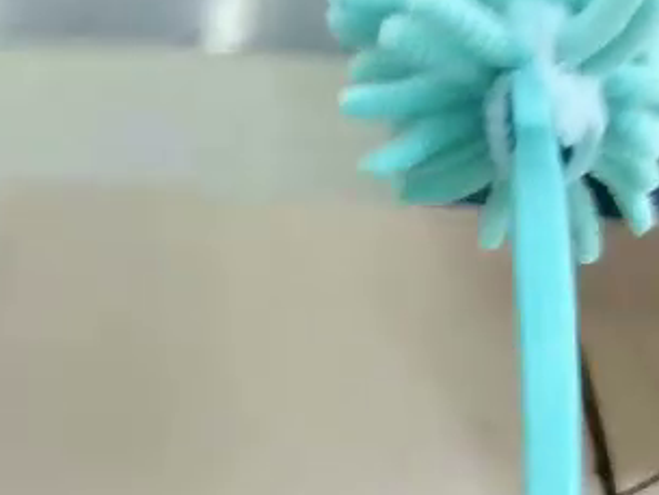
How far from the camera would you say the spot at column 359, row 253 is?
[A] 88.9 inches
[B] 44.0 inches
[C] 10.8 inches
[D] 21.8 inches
[D]
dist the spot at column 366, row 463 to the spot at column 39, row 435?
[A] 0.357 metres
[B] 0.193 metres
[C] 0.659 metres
[B]
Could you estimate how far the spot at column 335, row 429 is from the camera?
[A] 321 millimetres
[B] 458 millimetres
[B]
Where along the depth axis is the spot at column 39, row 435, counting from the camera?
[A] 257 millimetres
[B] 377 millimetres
[B]
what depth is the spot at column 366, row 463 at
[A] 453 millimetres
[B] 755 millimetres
[A]
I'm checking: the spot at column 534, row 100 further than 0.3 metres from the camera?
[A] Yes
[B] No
[B]
